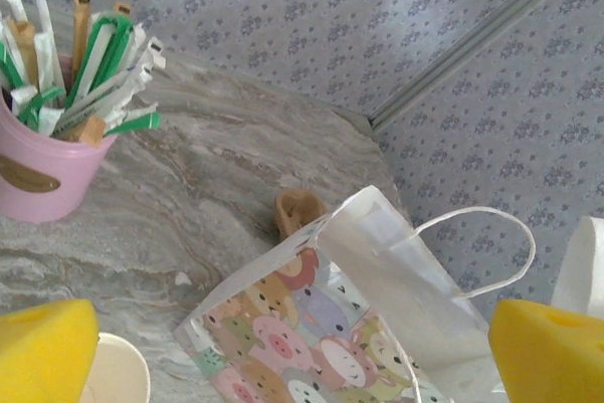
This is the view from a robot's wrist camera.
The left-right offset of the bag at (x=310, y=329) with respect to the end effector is 15 mm right.
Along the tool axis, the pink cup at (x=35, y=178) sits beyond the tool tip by 255 mm.
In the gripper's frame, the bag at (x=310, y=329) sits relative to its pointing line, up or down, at 181 mm down.
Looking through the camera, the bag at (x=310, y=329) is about 320 mm away.
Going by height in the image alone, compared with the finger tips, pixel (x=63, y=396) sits lower.
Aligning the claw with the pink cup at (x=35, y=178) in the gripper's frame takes 239 mm left and 89 mm down.
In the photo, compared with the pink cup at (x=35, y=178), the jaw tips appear lower.
